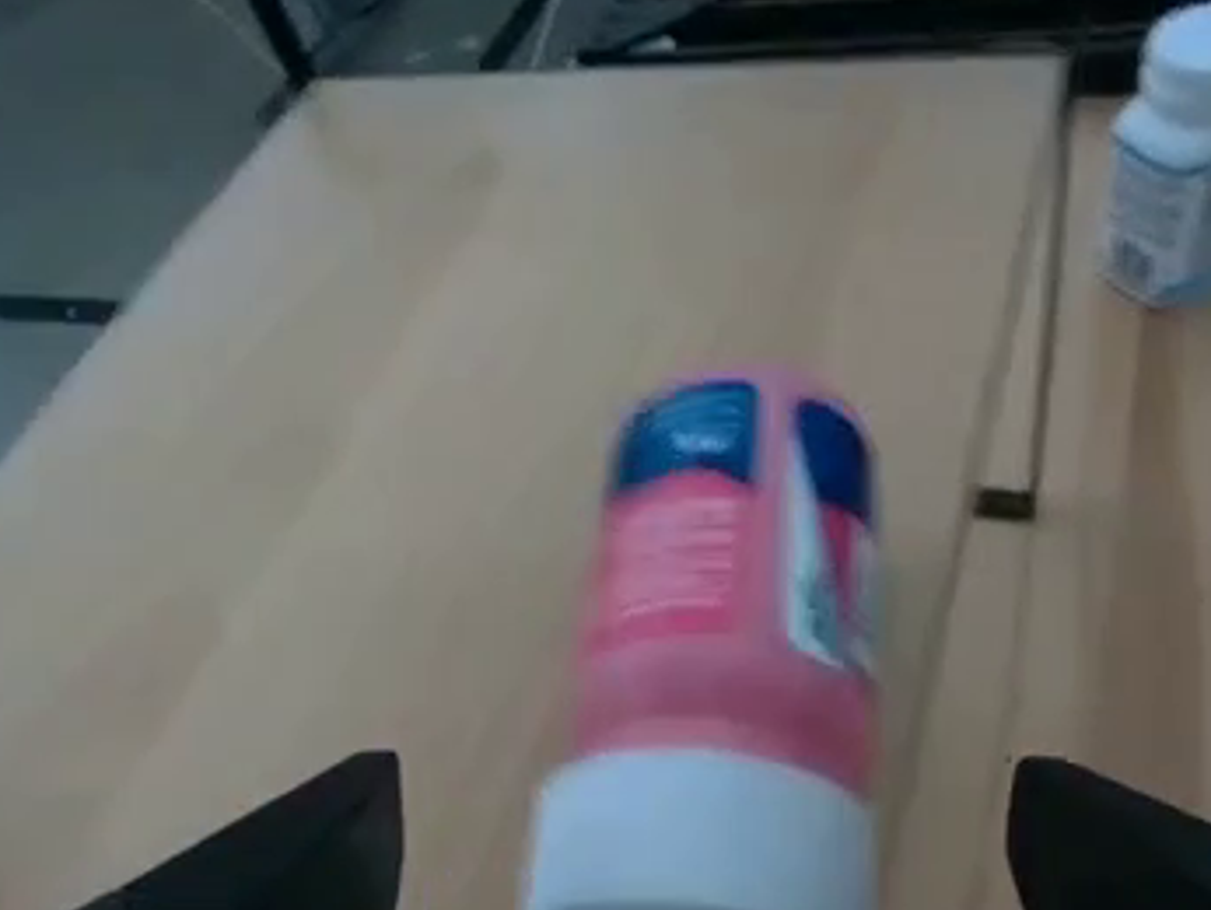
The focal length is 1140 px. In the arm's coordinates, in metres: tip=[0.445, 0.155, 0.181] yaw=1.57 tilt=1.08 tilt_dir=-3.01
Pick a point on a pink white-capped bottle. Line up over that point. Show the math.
Pink white-capped bottle: pixel (701, 866)
Going straight down, the gripper lands at: (734, 825)
Offset right in the picture ≈ -0.003 m
Offset up in the picture ≈ -0.004 m
Picture right, in the arm's axes = (cos(yaw), sin(yaw)) = (cos(1.57), sin(1.57)) = (0.001, 1.000)
Picture up, in the arm's axes = (-sin(yaw), cos(yaw)) = (-1.000, 0.001)
Move = offset right × picture right + offset up × picture up = -0.003 × (0.001, 1.000) + (-0.004) × (-1.000, 0.001) = (0.004, -0.003) m
Target = tip + move = (0.445, 0.155) + (0.004, -0.003) = (0.449, 0.152) m
Distance to move = √(0.004² + (-0.003)²) = 0.005 m
Lined up to begin with (within 0.02 m)? 0.005 < 0.02, so yes
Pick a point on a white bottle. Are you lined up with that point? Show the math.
White bottle: pixel (1205, 124)
Going straight down, the gripper lands at: (734, 825)
Offset right in the picture ≈ 0.148 m
Offset up in the picture ≈ 0.284 m
Picture right, in the arm's axes = (cos(yaw), sin(yaw)) = (cos(1.57), sin(1.57)) = (0.001, 1.000)
Picture up, in the arm's axes = (-sin(yaw), cos(yaw)) = (-1.000, 0.001)
Move = offset right × picture right + offset up × picture up = 0.148 × (0.001, 1.000) + 0.284 × (-1.000, 0.001) = (-0.284, 0.148) m
Target = tip + move = (0.445, 0.155) + (-0.284, 0.148) = (0.161, 0.303) m
Distance to move = √((-0.284)² + 0.148²) = 0.320 m
Lined up (within 0.02 m)? 0.320 ≥ 0.02, so no
